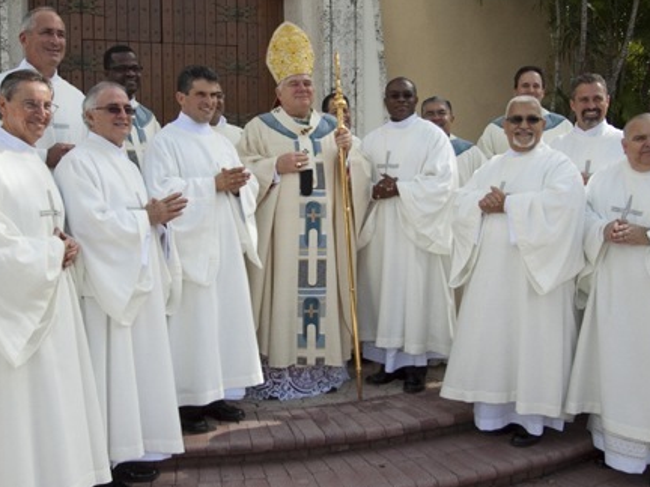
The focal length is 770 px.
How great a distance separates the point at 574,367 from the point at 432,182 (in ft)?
5.48

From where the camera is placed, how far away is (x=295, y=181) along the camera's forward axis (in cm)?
560

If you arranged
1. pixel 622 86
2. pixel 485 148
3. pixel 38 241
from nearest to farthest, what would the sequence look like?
pixel 38 241 < pixel 485 148 < pixel 622 86

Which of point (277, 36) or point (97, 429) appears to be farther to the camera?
point (277, 36)

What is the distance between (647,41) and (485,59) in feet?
5.36

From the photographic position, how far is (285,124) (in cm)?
563

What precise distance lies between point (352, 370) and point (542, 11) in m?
4.90

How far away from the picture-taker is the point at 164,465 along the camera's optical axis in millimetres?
4384

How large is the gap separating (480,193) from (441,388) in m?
1.36

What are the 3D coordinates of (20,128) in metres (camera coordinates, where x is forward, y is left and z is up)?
(3.46, 1.40, 0.53)

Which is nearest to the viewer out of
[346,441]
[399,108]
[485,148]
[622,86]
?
[346,441]

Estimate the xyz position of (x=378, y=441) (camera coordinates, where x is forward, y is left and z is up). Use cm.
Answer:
(484, -34, -125)

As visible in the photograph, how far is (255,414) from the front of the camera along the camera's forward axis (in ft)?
16.8

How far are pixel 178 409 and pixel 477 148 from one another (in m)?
3.82

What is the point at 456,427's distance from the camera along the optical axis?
202 inches

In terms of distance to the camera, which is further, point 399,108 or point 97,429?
point 399,108

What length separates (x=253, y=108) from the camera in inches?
328

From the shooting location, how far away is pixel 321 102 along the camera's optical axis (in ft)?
25.4

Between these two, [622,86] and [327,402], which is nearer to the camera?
[327,402]

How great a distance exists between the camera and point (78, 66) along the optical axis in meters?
7.66

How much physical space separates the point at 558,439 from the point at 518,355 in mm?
665

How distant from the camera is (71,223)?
148 inches

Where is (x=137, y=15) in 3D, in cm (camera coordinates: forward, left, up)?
(785, 193, 235)
